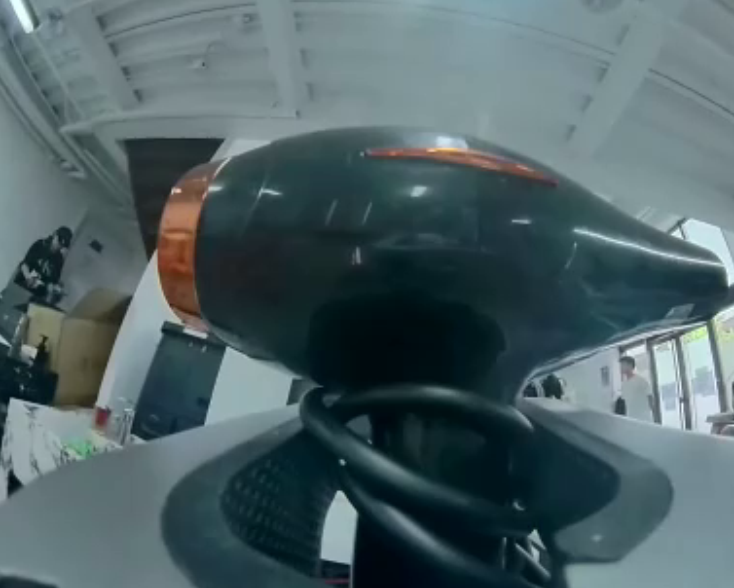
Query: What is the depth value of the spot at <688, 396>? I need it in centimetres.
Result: Approx. 310.4 cm
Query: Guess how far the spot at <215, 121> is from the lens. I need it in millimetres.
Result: Approx. 1829 mm
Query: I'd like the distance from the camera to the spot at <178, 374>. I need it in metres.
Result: Approx. 1.373 m
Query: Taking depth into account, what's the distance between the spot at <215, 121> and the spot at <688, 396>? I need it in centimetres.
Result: Approx. 728.1 cm
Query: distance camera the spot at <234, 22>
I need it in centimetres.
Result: Approx. 132.3 cm
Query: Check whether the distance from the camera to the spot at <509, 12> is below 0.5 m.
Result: No
